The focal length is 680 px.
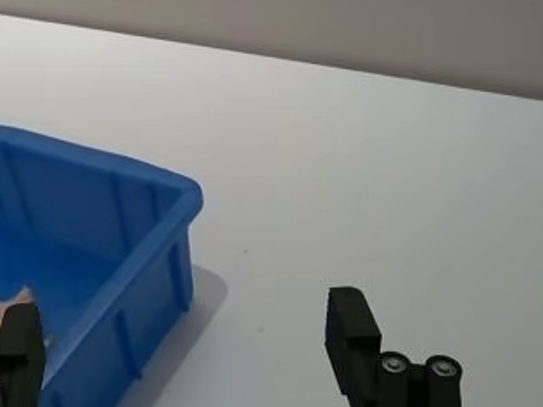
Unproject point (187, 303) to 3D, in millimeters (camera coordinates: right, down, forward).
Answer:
(-45, 52, 362)

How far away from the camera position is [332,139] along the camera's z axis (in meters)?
0.483

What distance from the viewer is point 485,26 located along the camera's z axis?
0.502 meters

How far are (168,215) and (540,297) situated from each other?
0.198 meters

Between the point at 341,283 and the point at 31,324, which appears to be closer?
the point at 31,324

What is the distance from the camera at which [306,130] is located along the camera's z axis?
1.616 feet

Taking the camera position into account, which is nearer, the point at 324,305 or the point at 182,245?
the point at 182,245

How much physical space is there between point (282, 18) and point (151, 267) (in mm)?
316

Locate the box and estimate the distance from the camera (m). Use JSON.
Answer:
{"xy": [118, 179], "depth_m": 0.346}

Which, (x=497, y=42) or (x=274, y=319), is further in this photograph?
(x=497, y=42)

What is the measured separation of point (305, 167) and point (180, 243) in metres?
0.153

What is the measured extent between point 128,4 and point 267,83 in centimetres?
16.4

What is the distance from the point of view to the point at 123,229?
369 mm

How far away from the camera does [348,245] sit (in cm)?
40.7

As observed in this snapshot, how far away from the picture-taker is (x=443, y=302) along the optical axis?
376 mm

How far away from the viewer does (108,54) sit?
22.99 inches

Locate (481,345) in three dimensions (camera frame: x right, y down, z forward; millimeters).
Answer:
(100, 68, 355)

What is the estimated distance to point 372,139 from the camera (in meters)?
0.482
